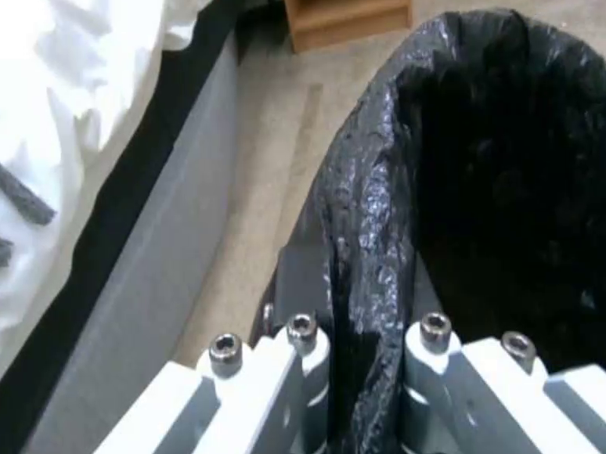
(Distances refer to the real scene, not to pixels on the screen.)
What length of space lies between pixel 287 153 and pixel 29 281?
691mm

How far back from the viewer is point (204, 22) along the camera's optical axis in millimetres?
878

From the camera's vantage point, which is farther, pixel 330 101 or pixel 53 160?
pixel 330 101

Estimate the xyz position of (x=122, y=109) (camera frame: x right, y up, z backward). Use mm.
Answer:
(-239, 116, -510)

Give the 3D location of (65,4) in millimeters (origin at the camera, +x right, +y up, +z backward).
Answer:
(-264, 186, -429)

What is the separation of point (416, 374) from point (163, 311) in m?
0.627

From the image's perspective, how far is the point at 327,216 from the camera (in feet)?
0.395

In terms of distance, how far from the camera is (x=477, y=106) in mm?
159

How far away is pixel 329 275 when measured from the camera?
10.5 centimetres

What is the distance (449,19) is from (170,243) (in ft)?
1.980

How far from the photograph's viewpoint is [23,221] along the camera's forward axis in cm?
35.4

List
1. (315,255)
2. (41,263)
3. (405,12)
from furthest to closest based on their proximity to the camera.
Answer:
(405,12), (41,263), (315,255)

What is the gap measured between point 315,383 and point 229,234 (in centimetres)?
78.7

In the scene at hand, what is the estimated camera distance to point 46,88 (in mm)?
394

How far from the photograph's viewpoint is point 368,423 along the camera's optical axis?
87 mm

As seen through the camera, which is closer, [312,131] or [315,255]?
[315,255]

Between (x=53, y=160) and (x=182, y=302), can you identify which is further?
(x=182, y=302)

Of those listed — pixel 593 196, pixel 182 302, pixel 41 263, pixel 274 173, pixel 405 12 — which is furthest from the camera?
pixel 405 12

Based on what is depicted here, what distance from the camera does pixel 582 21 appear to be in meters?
1.007

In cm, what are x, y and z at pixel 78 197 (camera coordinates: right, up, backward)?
(-25.1, 2.5, -42.9)

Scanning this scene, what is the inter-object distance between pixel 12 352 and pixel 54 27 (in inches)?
10.15

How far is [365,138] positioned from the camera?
120 millimetres

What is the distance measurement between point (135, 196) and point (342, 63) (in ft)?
2.602
